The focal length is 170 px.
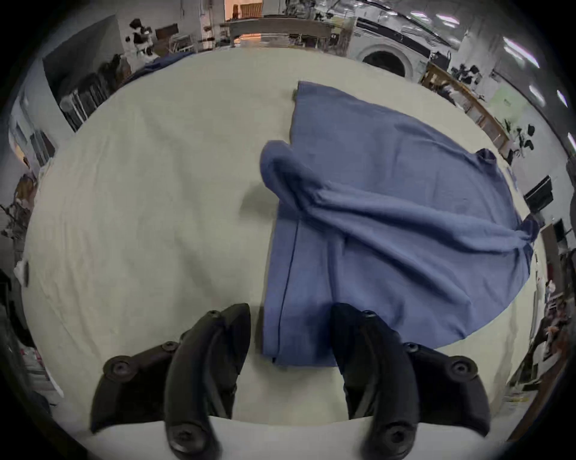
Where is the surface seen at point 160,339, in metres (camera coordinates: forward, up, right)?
(0.089, -0.084, -0.098)

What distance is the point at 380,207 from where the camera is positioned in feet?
0.464

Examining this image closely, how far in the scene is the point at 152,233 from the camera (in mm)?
112

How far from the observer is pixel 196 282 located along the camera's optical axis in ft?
0.346

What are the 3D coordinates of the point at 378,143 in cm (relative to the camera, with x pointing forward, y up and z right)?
(18.5, 11.5, 11.8)

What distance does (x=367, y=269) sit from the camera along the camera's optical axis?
140 mm

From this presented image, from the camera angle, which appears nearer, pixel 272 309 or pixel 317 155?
pixel 272 309

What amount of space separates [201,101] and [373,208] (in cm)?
26.8

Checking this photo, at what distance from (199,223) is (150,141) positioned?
15.1cm

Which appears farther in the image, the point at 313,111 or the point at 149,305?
the point at 313,111

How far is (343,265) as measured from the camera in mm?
138

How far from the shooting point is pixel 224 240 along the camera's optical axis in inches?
4.56

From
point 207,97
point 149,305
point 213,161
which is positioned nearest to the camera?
point 149,305

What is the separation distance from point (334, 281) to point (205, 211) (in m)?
0.116

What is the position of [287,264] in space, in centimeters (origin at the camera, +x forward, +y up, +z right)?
(13.3, -2.7, -0.1)

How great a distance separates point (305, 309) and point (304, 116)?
216 millimetres

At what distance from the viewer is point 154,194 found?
124mm

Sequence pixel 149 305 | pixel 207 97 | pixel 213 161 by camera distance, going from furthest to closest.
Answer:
pixel 207 97 > pixel 213 161 > pixel 149 305

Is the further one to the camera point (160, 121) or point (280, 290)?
point (160, 121)

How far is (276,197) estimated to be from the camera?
0.430 feet

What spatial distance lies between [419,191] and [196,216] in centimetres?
24.4

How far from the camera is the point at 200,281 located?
0.106m
